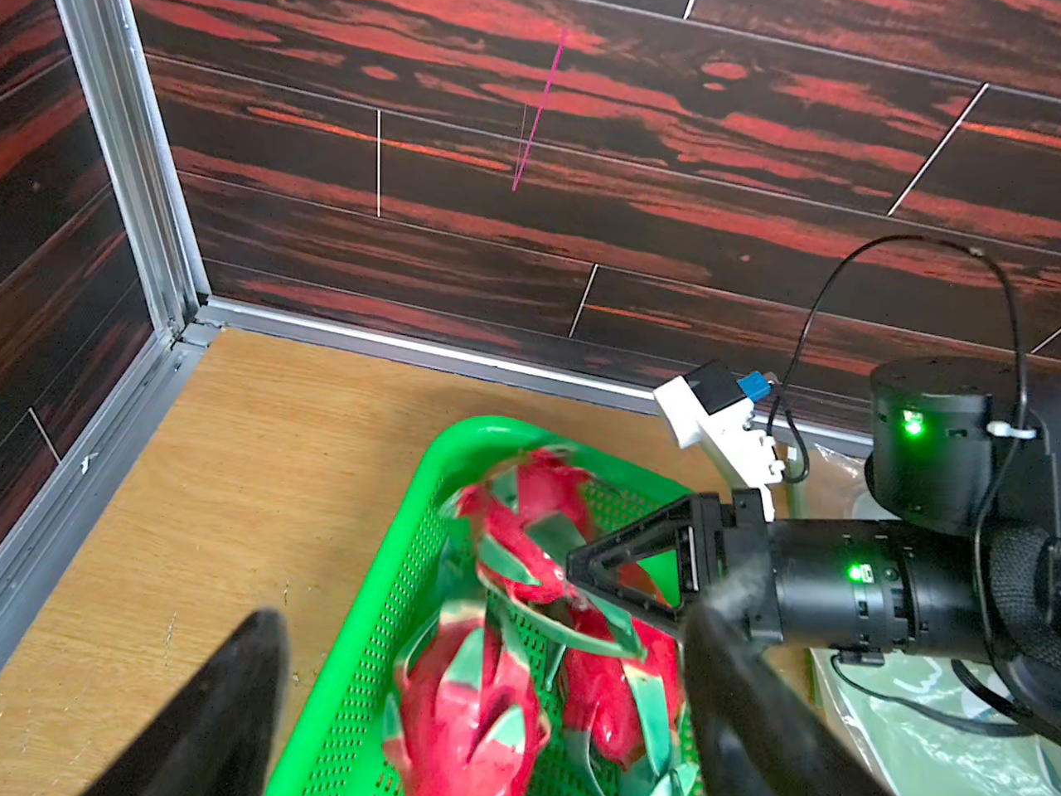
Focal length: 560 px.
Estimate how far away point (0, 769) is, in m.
0.36
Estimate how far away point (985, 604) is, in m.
0.22
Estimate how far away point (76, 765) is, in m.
0.37
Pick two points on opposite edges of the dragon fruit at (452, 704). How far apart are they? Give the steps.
Physical size: about 10.0 cm
Edges: (386, 704), (538, 704)
Size in pixels = 538 - 386 = 152 px
